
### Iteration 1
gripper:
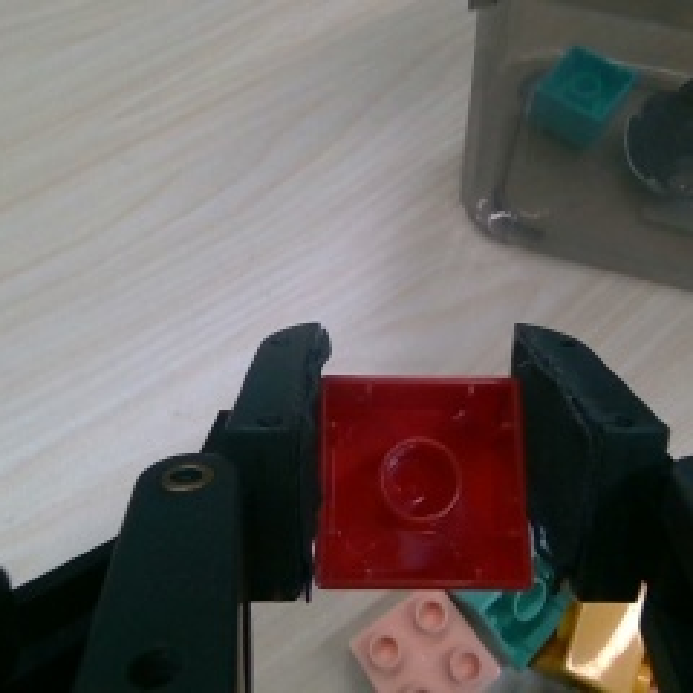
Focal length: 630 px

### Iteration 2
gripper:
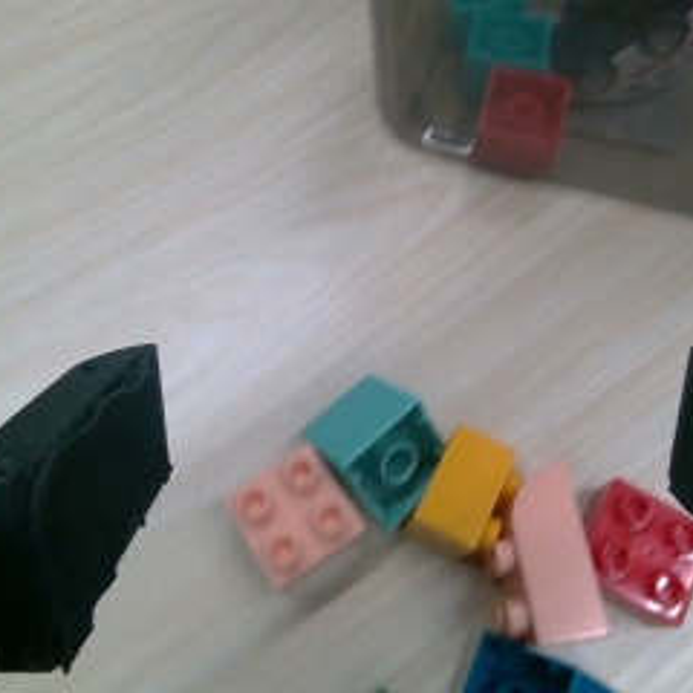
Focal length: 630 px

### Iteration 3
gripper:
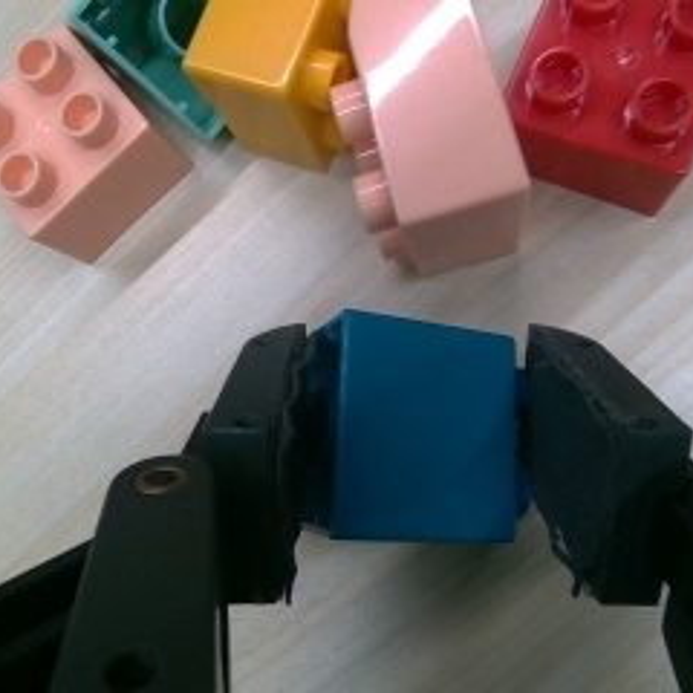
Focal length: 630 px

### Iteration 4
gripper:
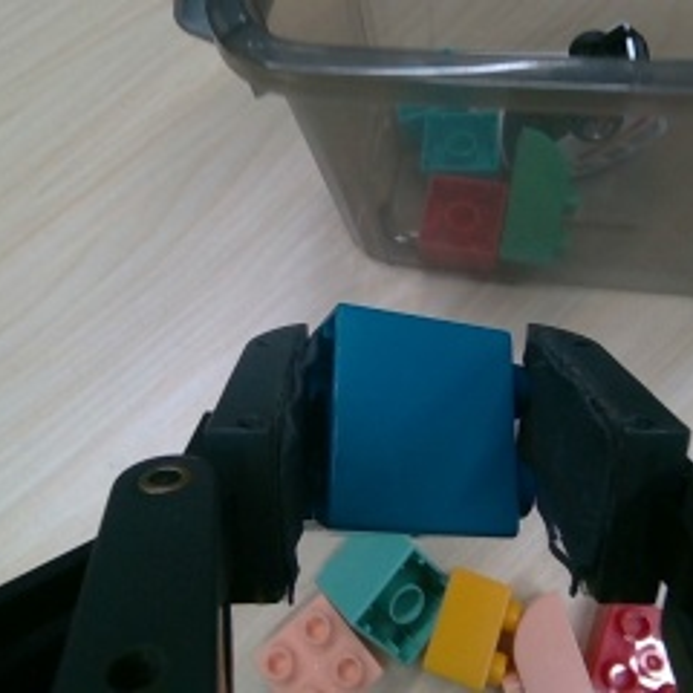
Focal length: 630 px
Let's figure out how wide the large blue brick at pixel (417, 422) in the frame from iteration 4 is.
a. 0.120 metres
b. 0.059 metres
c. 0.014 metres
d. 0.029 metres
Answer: d
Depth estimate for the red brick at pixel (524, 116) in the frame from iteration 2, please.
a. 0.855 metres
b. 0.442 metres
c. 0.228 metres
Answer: c
